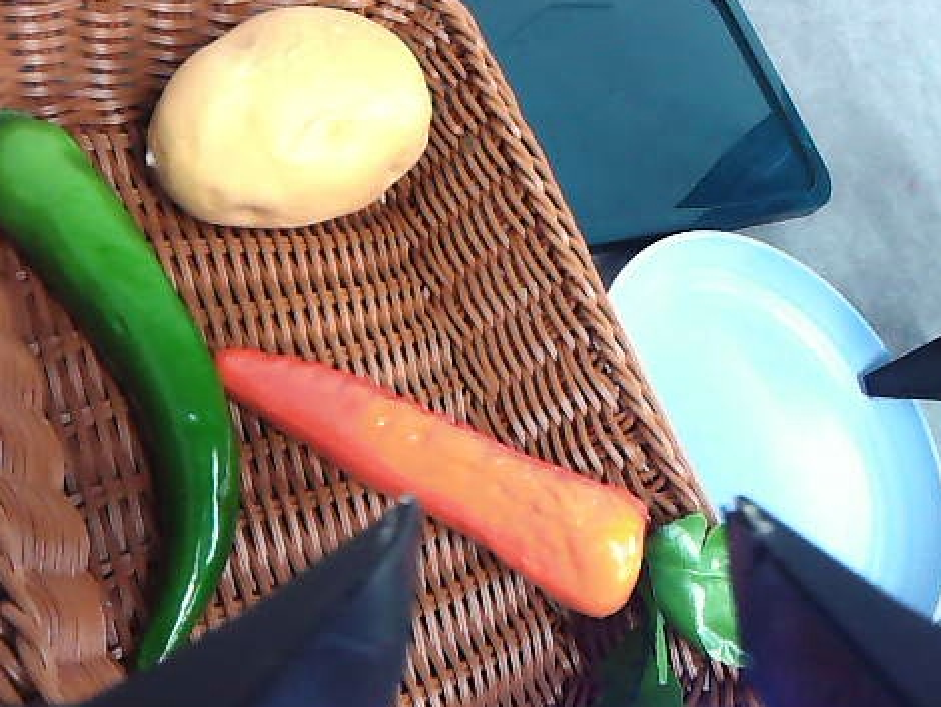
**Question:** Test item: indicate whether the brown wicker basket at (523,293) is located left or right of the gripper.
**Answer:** Left

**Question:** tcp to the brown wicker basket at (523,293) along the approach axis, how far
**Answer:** Approx. 20.1 cm

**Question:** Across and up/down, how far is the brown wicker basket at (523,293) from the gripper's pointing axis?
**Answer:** Left 1.9 cm / down 2.4 cm

